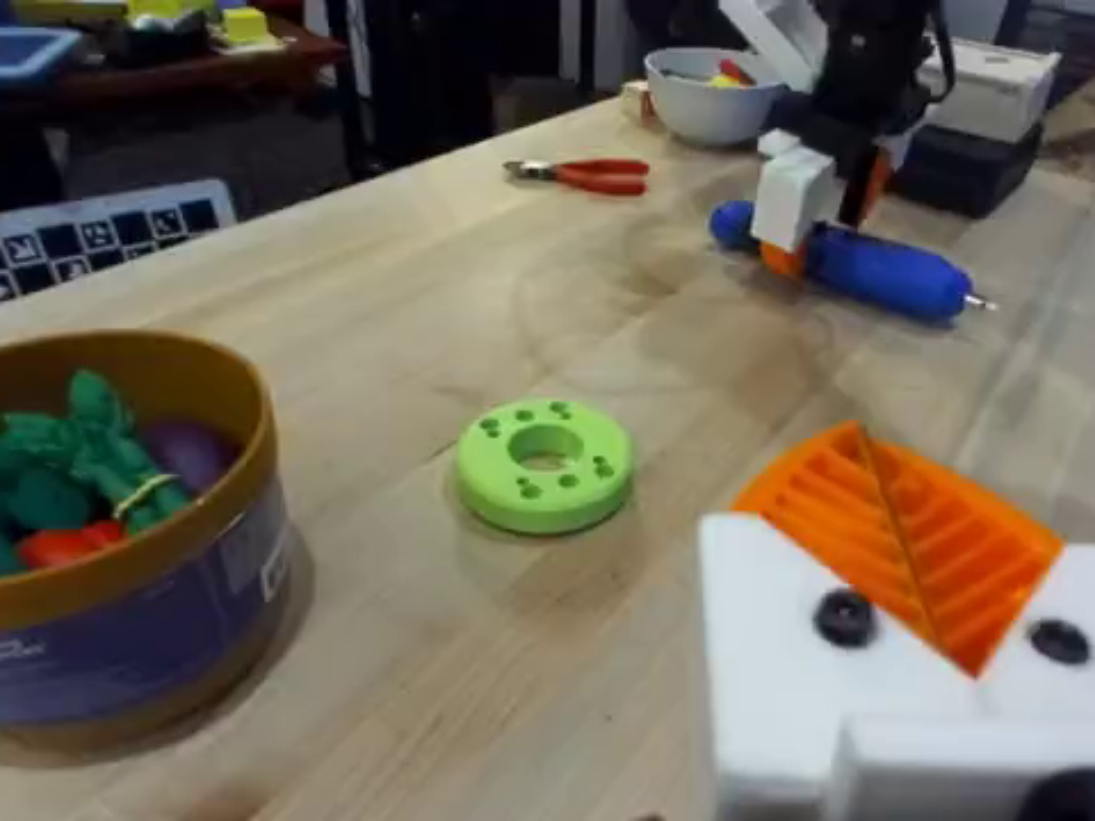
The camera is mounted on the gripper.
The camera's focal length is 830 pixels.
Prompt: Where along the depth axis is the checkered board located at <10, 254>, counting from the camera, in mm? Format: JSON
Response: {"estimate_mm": 1290}

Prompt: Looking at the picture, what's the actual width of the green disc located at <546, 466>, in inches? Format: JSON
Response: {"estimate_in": 3}

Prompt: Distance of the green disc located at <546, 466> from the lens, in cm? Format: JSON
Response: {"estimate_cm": 43}

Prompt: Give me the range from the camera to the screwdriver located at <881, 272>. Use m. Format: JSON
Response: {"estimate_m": 0.58}

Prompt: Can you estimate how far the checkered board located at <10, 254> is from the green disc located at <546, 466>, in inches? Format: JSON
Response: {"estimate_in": 52}

